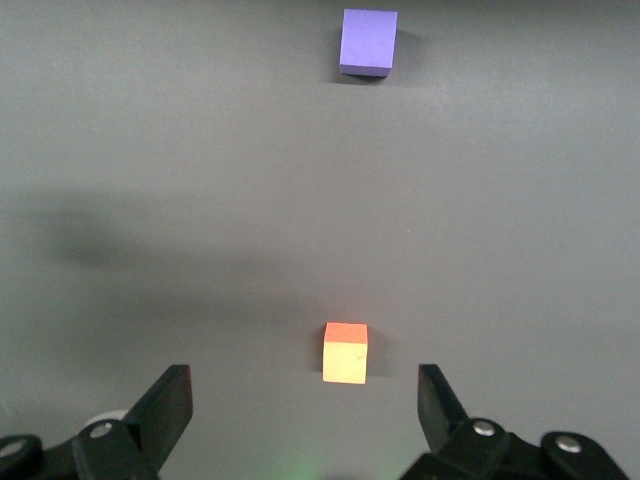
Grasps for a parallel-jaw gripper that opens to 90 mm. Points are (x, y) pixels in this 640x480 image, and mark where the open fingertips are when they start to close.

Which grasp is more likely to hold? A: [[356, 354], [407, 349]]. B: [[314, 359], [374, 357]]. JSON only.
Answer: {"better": "B", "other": "finger_hits_object"}

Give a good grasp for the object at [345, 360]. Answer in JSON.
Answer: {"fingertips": [[319, 350], [372, 352]]}

